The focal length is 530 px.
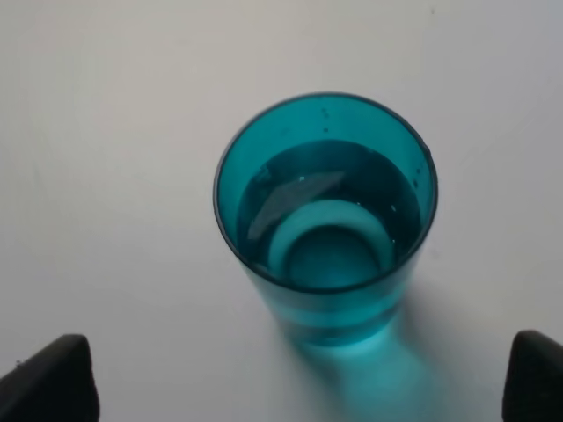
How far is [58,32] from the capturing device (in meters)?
0.333

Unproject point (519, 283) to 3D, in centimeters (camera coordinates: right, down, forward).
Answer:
(10.2, 3.1, 23.3)

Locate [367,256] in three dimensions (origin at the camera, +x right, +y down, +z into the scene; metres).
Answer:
(0.038, 0.020, 0.240)

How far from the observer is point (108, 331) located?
0.252 metres

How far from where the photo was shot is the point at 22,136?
0.305 meters

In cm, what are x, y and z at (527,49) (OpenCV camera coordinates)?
(12.5, -8.3, 27.7)

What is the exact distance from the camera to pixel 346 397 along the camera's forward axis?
0.743 ft

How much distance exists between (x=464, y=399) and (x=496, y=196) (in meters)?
0.092

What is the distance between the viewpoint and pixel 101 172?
0.287m

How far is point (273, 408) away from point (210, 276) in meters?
0.066

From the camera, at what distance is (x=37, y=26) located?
0.338 meters

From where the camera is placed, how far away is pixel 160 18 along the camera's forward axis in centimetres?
32.4

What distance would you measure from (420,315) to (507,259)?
4.5cm

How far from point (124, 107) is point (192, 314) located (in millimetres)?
127

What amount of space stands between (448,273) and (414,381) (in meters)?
0.049

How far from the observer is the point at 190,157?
282 mm

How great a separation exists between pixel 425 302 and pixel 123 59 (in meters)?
0.218

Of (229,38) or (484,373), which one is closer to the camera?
(484,373)

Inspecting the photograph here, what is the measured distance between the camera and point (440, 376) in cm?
22.6

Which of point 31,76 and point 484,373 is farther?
point 31,76
